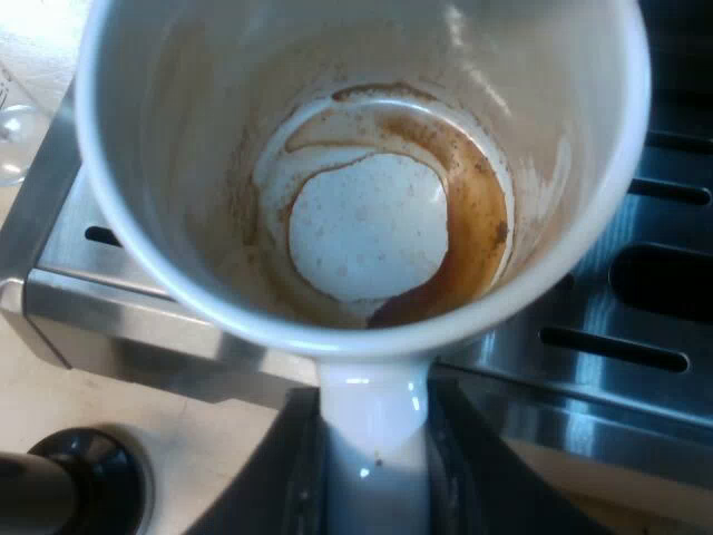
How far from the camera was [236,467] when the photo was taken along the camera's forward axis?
9.39 inches

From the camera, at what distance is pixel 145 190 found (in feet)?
0.38

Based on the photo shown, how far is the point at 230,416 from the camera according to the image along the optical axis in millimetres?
245

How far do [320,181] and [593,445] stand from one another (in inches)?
3.81

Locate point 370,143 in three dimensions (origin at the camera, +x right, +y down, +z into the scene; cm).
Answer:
(0.1, -3.2, 16.1)

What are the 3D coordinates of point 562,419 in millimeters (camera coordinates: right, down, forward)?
(51, 36, 177)

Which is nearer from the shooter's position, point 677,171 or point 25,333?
point 677,171

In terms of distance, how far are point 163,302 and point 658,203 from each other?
0.15m

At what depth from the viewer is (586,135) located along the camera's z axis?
11.7 cm

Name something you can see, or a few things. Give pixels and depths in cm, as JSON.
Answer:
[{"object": "mug", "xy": [368, 167], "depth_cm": 16.3}]

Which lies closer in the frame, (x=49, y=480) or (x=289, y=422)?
(x=289, y=422)

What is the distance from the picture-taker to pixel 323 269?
16.2 centimetres

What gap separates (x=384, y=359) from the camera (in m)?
0.10

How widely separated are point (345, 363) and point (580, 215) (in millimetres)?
41

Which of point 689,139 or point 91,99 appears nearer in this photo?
point 91,99

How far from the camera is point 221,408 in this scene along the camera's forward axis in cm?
24.7

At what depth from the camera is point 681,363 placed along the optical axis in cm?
17.6
